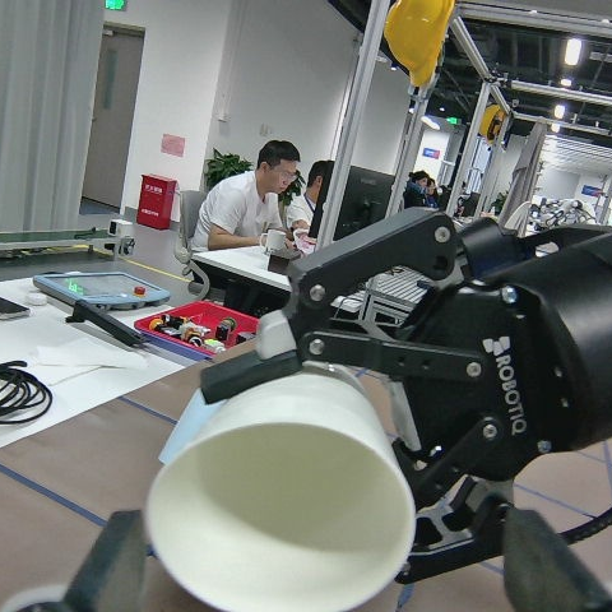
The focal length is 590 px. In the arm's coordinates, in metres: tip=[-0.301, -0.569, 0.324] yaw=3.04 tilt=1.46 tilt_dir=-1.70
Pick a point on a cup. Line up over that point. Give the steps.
Cup: at (283, 510)
Spot straight below the gripper: below the image
Gap right in the image ≈ -0.008 m
Gap up in the image ≈ 0.033 m
Image right, in the arm's axes = (cos(yaw), sin(yaw)) = (cos(3.04), sin(3.04)) = (-0.995, 0.101)
Image up, in the arm's axes = (-sin(yaw), cos(yaw)) = (-0.101, -0.995)
Move = gap right · image right + gap up · image up = -0.008 · (-0.995, 0.101) + 0.033 · (-0.101, -0.995) = (0.005, -0.034) m
New position = tip + move = (-0.301, -0.569) + (0.005, -0.034) = (-0.296, -0.603) m
Length of the move = √(0.005² + (-0.034)²) = 0.034 m
Already lined up (within 0.02 m)? 0.034 ≥ 0.02, so no
